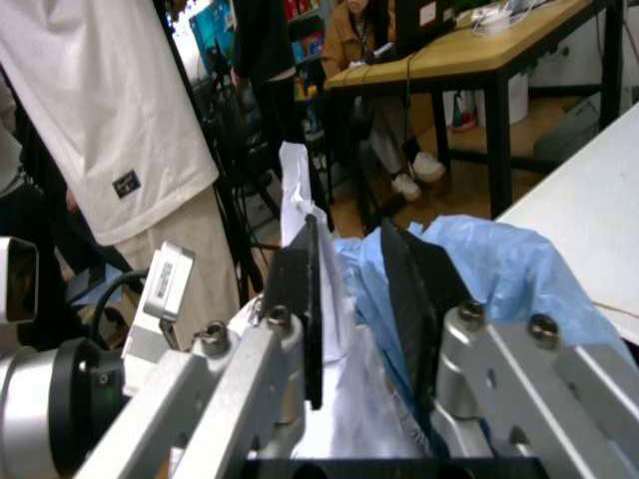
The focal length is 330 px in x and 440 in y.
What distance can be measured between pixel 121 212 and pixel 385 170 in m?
1.47

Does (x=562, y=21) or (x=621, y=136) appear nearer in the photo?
(x=621, y=136)

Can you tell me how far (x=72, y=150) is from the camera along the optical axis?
64.1 centimetres

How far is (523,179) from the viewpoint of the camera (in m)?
1.79

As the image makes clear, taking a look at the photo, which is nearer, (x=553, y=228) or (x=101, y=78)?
(x=553, y=228)

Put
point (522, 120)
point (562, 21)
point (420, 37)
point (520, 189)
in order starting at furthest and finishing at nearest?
point (522, 120) > point (520, 189) > point (420, 37) > point (562, 21)

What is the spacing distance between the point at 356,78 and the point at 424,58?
34.9cm

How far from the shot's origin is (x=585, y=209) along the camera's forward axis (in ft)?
1.01

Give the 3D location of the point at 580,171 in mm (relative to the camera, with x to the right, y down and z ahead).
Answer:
(296, -59, 352)

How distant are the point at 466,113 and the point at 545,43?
62.06 inches

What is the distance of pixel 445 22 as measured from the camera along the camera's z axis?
4.638 feet

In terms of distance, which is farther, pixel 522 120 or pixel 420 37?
pixel 522 120

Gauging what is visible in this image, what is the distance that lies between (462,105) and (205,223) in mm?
2347

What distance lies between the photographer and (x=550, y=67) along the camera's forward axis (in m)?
2.21

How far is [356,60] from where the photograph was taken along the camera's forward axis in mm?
1780

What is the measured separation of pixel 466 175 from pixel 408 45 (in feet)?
3.04

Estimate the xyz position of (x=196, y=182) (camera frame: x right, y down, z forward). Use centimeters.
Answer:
(-25.3, -9.8, 69.9)

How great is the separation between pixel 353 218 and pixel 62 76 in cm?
168.8

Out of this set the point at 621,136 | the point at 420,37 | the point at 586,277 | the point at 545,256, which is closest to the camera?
the point at 545,256

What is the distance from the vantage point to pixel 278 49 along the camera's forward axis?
1.53 metres

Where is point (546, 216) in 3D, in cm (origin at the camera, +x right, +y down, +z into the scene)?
(23.7, -2.0, 32.3)

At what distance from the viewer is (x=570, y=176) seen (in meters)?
0.35

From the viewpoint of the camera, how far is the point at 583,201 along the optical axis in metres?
0.32
